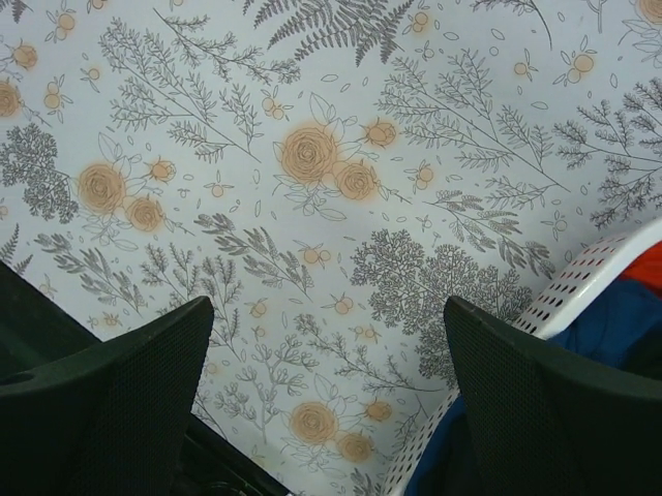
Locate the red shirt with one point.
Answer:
(648, 267)

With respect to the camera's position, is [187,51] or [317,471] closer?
[187,51]

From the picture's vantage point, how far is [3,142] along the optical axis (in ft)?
1.08

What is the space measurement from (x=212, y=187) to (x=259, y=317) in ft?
0.36

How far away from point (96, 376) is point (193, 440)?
1.031ft

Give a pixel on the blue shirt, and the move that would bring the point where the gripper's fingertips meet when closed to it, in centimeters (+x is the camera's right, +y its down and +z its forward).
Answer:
(612, 322), offset (15.6, 2.0, 7.1)

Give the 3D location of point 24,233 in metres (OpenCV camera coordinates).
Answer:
(-0.259, -0.017, 0.339)

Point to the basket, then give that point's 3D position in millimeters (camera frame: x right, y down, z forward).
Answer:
[588, 275], at (145, 13, 228)

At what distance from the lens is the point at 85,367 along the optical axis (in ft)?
0.27

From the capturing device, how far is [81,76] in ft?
1.03

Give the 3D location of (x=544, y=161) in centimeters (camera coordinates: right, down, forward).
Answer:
(15.4, -6.6, 29.2)

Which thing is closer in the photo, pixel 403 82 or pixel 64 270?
pixel 403 82

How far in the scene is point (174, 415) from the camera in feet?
0.37

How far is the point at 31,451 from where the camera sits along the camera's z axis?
6.1 centimetres

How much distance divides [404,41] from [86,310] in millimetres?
335

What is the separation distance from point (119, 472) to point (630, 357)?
0.795 ft

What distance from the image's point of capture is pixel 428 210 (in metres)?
0.30

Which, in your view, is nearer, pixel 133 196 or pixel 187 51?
pixel 187 51

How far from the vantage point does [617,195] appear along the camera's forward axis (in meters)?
0.29

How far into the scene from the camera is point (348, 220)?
31.2 centimetres
